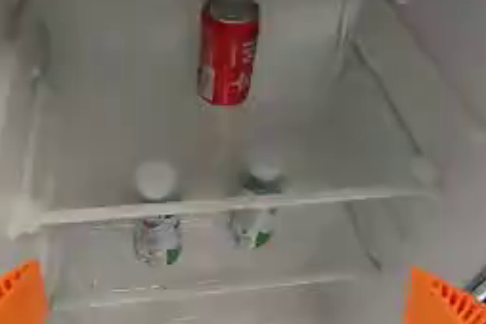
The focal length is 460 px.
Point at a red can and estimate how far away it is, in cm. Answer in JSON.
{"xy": [226, 18], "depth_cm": 42.8}
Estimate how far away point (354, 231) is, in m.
0.618
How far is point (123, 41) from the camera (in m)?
0.561
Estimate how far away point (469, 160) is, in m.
0.405
